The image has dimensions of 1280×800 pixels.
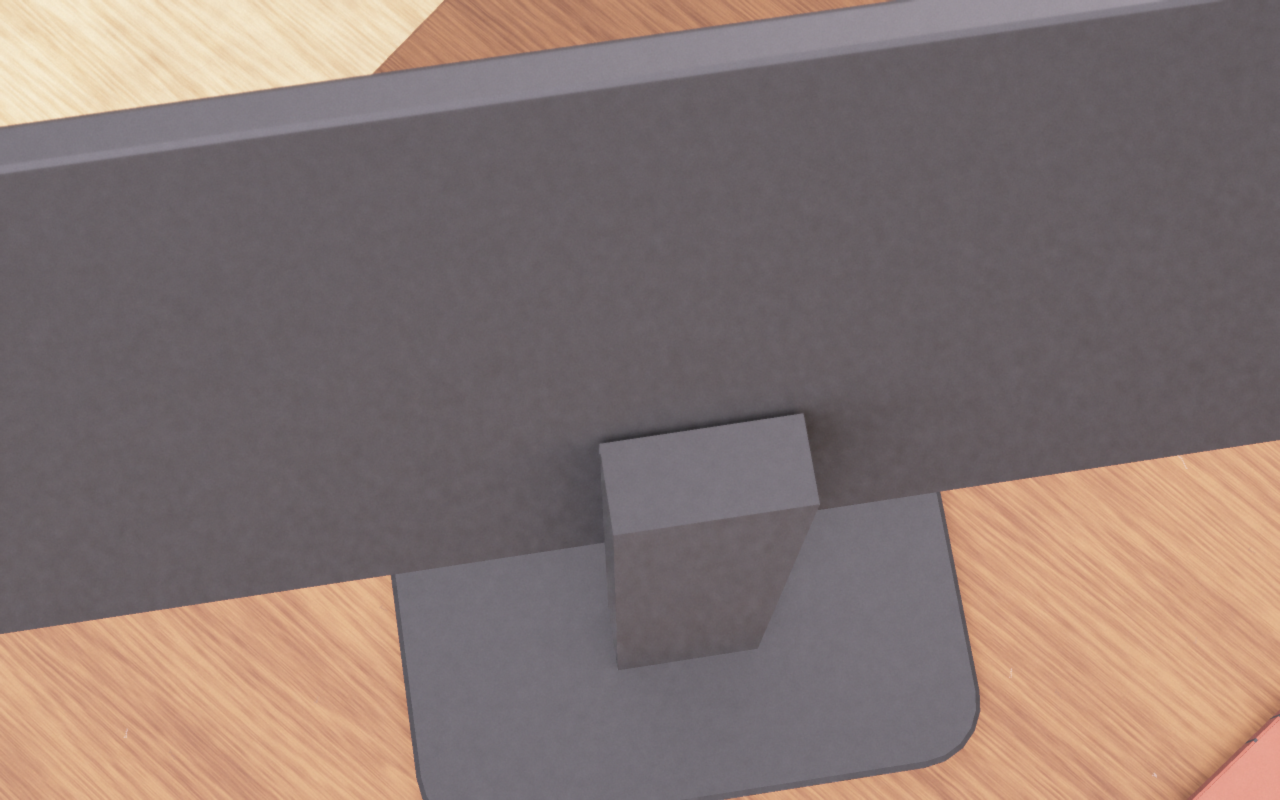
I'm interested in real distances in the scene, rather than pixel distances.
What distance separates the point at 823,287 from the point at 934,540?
0.384 m

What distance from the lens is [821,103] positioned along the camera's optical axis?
0.350 m

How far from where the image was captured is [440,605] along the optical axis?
0.812 meters

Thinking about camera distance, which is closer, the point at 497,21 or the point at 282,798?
the point at 282,798

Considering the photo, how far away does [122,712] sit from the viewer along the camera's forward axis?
0.811m

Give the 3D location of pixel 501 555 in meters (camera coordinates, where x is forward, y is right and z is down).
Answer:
(0.686, -0.046, 0.051)

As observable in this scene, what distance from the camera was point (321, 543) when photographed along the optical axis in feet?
2.050

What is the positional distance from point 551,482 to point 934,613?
267 mm

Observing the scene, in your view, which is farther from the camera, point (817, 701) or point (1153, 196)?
point (817, 701)

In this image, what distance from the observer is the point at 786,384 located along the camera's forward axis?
20.78 inches

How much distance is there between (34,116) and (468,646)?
115.3cm

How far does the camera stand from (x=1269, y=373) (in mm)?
602

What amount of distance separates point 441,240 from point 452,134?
0.164 ft

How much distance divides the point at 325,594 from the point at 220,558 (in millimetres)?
202

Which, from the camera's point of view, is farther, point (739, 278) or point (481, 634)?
point (481, 634)

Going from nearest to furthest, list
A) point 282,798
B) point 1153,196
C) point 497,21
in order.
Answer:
point 1153,196, point 282,798, point 497,21

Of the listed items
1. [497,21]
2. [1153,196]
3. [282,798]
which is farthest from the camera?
[497,21]

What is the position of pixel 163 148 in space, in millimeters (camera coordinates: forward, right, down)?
(326, -75, -39)

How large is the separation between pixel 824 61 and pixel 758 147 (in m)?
0.035

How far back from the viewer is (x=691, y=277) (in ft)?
1.413

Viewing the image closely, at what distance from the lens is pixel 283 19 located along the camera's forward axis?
183.4 centimetres

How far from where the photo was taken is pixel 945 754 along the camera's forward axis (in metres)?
0.799

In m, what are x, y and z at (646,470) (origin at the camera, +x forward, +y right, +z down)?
(0.550, 0.002, 0.019)
